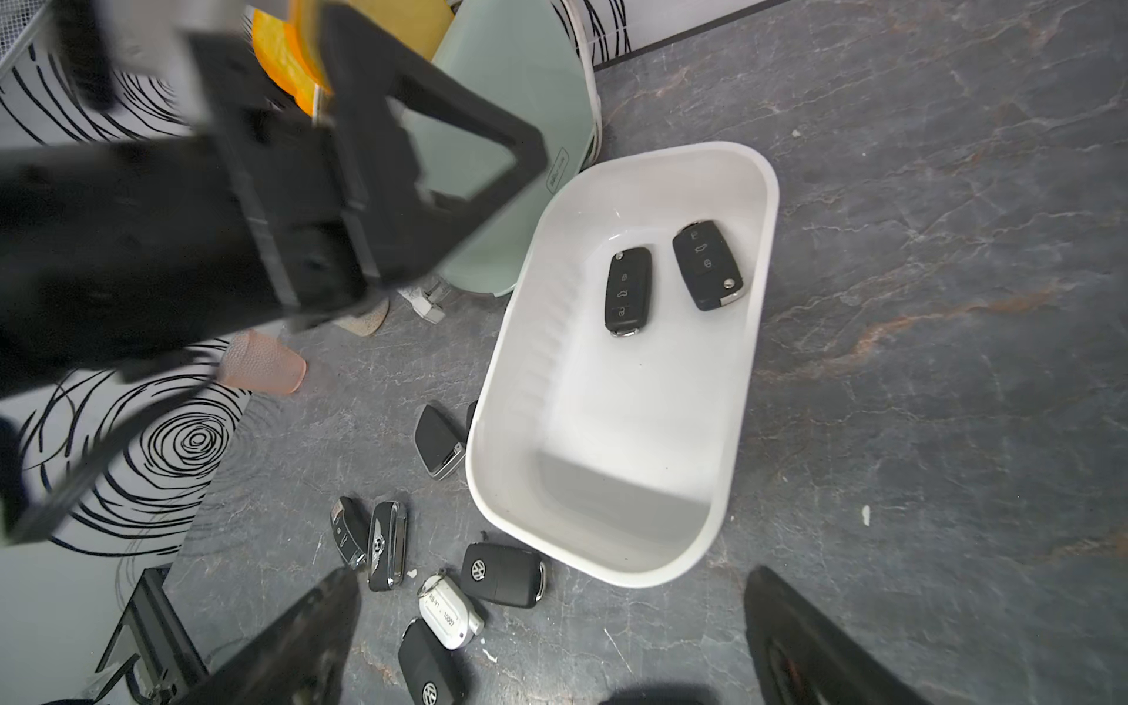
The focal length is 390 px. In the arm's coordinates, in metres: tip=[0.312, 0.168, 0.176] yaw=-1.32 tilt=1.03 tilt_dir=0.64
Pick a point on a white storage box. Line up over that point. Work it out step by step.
White storage box: at (601, 456)
Where the gripper would land: (682, 567)
Error right in the image ≈ -0.063 m
Error up in the image ≈ 0.063 m
Image right, in the arm's axes = (cos(yaw), sin(yaw)) = (cos(-1.32), sin(-1.32)) = (0.248, -0.969)
Image up, in the arm's axes = (-sin(yaw), cos(yaw)) = (0.969, 0.248)
Move = error right × image right + error up × image up = -0.063 × (0.248, -0.969) + 0.063 × (0.969, 0.248) = (0.045, 0.077) m
Target = tip + move = (0.312, 0.168) + (0.045, 0.077) = (0.357, 0.245) m
Distance to move = √(0.045² + 0.077²) = 0.089 m
Already lined up (within 0.02 m)? 0.089 ≥ 0.02, so no
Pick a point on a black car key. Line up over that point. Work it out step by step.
Black car key: at (711, 272)
Where the gripper would land: (682, 567)
Error right in the image ≈ 0.030 m
Error up in the image ≈ 0.166 m
Image right, in the arm's axes = (cos(yaw), sin(yaw)) = (cos(-1.32), sin(-1.32)) = (0.248, -0.969)
Image up, in the arm's axes = (-sin(yaw), cos(yaw)) = (0.969, 0.248)
Move = error right × image right + error up × image up = 0.030 × (0.248, -0.969) + 0.166 × (0.969, 0.248) = (0.168, 0.012) m
Target = tip + move = (0.312, 0.168) + (0.168, 0.012) = (0.480, 0.180) m
Distance to move = √(0.168² + 0.012²) = 0.168 m
Already lined up (within 0.02 m)? 0.168 ≥ 0.02, so no
